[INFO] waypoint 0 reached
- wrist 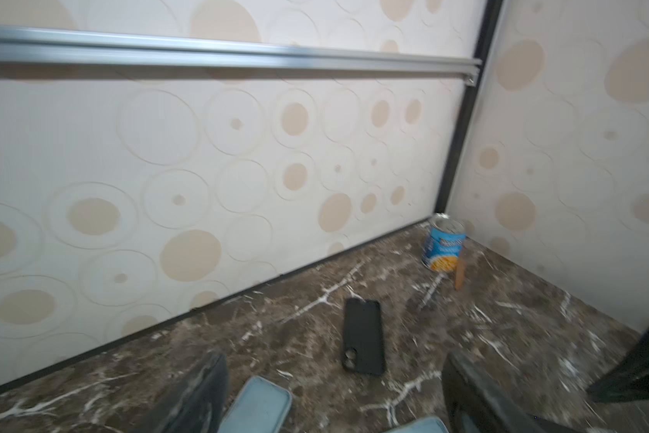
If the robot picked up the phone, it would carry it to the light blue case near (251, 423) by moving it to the left in the frame.
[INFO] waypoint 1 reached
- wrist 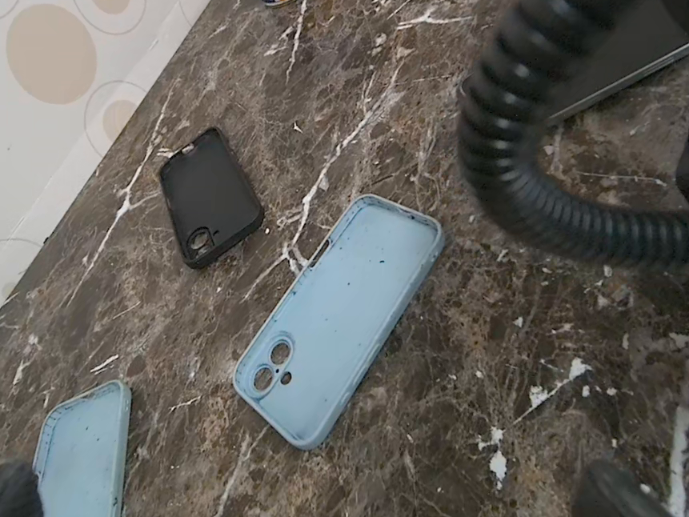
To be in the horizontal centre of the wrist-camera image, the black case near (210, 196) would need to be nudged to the right.
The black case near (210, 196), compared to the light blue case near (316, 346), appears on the left side in the image.
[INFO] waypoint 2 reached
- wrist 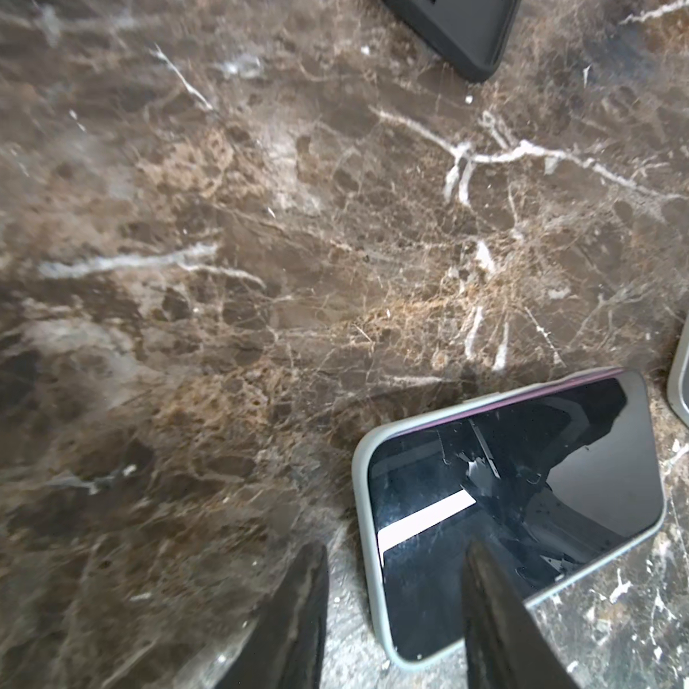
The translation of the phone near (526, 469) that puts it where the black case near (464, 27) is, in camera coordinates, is 17 mm left, 194 mm up and 40 mm forward.
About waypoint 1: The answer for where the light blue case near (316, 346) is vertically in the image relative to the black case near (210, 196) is down.
